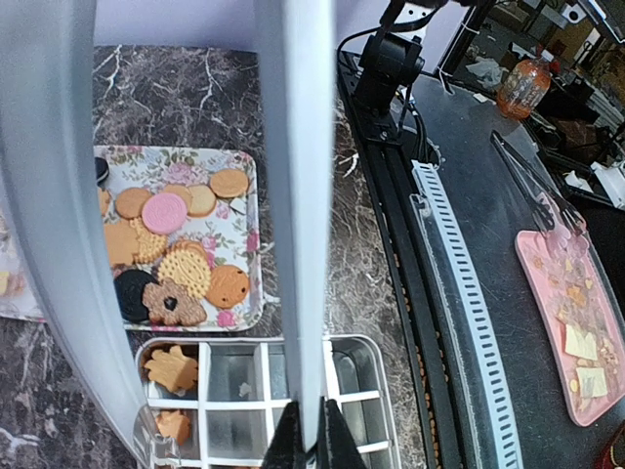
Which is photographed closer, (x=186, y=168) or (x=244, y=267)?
(x=244, y=267)

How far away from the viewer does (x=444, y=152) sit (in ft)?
1.69

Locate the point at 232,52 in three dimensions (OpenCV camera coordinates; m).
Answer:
(-0.130, -0.336, 0.543)

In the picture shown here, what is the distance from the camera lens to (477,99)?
70.1 cm

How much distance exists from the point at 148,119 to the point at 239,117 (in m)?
0.13

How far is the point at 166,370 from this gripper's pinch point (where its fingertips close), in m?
0.17

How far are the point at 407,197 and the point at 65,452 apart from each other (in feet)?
1.54

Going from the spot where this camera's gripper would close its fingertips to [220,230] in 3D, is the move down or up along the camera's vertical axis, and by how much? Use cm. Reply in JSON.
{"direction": "up", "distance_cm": 6.0}

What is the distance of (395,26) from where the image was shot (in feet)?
1.28

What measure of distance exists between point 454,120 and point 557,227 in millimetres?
291

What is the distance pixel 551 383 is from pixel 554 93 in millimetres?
3254

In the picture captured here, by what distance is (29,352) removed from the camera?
0.704 ft

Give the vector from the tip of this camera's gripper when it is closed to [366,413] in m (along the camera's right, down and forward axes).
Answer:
(0.045, 0.081, 0.136)

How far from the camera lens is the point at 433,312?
349 mm

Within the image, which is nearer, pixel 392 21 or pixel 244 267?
pixel 244 267

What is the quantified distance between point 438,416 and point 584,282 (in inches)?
15.25

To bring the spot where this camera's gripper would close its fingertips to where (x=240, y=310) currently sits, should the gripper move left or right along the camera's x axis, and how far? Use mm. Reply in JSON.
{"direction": "left", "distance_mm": 59}

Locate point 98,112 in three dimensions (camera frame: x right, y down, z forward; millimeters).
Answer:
(-287, -172, 386)

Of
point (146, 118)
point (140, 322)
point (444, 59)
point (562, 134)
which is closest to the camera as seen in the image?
point (140, 322)

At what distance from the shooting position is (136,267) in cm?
28.1

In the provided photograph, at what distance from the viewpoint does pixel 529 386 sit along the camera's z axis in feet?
1.03

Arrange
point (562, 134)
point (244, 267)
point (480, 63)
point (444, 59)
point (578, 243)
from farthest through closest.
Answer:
1. point (480, 63)
2. point (562, 134)
3. point (444, 59)
4. point (578, 243)
5. point (244, 267)

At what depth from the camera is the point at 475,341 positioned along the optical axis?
0.33 meters

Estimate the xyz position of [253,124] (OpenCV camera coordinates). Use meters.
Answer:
(-0.069, -0.152, 0.438)

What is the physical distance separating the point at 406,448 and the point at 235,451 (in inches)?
6.20

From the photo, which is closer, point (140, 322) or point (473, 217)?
point (140, 322)

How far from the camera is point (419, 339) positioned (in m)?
0.32
